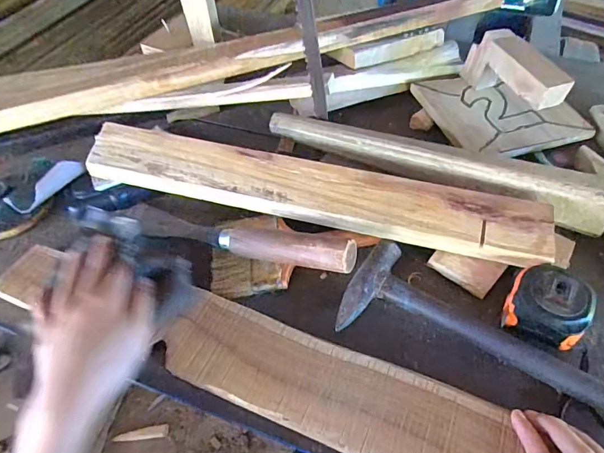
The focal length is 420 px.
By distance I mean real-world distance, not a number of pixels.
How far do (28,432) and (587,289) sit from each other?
1.380 ft

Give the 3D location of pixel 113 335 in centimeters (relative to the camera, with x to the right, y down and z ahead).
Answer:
(-14.4, 8.4, 34.0)

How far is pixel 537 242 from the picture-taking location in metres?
0.355

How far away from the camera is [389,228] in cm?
38.5

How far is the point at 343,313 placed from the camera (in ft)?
1.188

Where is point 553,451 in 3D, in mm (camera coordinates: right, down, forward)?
(168, 151, 269)

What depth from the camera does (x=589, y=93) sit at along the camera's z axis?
0.570 m

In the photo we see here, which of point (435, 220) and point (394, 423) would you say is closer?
point (394, 423)

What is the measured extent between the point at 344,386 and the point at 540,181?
10.50 inches

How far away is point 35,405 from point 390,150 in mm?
365

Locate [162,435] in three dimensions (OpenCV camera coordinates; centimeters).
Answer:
(-32.1, 48.7, 101.8)

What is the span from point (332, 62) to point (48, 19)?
1318mm

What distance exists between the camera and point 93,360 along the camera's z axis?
0.321 meters

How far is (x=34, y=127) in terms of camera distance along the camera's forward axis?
1.821 ft

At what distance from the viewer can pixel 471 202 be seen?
15.10 inches

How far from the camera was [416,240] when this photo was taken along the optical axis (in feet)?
1.253

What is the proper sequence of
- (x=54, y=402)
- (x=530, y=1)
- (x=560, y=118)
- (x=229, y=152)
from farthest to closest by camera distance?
(x=530, y=1)
(x=560, y=118)
(x=229, y=152)
(x=54, y=402)

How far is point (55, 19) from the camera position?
1483mm

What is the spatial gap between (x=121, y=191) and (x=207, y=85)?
17.8cm

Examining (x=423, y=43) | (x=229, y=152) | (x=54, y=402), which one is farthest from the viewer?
(x=423, y=43)

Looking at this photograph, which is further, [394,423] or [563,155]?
[563,155]

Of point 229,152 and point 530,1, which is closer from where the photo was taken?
point 229,152

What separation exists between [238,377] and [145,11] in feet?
5.815
